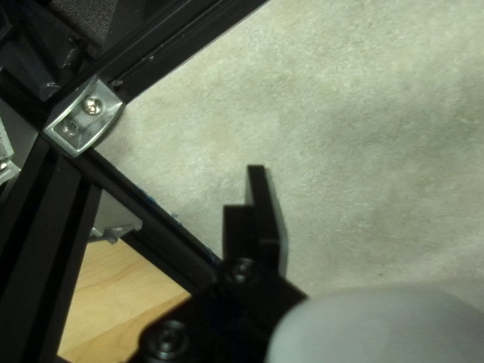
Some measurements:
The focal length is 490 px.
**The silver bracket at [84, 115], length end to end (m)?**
0.03 m

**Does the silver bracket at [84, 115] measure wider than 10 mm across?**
yes

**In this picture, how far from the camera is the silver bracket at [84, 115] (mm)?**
226 mm

